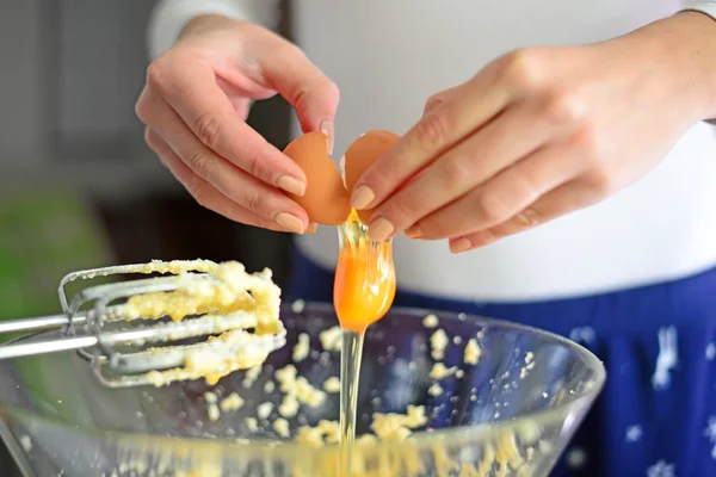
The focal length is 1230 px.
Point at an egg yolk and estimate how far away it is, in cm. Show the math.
Pixel: (362, 278)
Edge pixels: (353, 211), (363, 330)
Span in pixels = √((363 − 353)² + (330 − 211)²) = 119 px
Physical span ≈ 5.3 cm
Depth = focal length × physical span / span in pixels = 1230 × 5.3 / 119 = 54.8 cm
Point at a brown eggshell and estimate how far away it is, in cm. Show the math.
Pixel: (320, 180)
Edge pixels: (303, 135), (334, 224)
Span in pixels = √((334 − 303)² + (224 − 135)²) = 94 px
Physical span ≈ 4.2 cm
Depth = focal length × physical span / span in pixels = 1230 × 4.2 / 94 = 55.0 cm
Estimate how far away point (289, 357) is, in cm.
62.6
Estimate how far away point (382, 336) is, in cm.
63.0
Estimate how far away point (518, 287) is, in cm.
68.2
